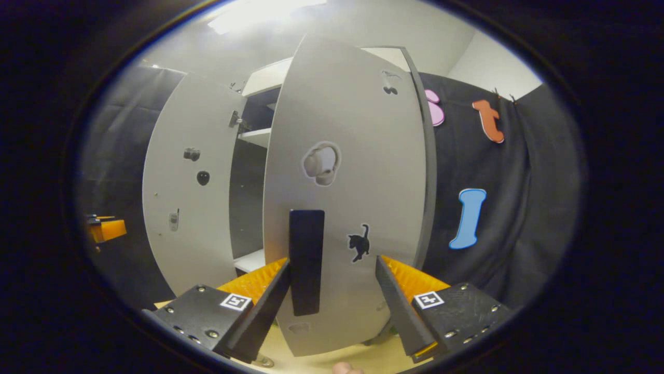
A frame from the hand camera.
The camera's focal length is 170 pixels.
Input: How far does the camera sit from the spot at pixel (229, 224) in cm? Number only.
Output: 39.5
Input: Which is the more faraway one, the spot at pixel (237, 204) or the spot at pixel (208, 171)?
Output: spot at pixel (237, 204)
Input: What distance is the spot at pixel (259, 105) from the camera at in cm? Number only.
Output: 46.3
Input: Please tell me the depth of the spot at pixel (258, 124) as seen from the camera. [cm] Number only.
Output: 48.0
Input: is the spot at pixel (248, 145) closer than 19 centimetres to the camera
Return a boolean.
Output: False
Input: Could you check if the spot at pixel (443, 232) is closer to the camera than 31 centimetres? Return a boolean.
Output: False
